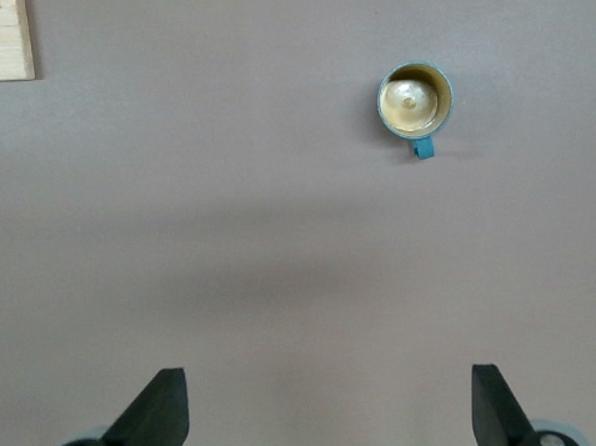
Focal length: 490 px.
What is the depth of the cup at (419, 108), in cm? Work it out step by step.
Actual size ≈ 9.3 cm
Edge pixels: (378, 92), (446, 119)
Apparent size = √((446 − 378)² + (119 − 92)²) = 73 px
Distance = focal length × actual size / apparent size = 490 × 9.3 / 73 = 62.4 cm
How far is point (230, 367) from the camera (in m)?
0.676
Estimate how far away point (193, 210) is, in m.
0.641
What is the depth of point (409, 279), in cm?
64.9
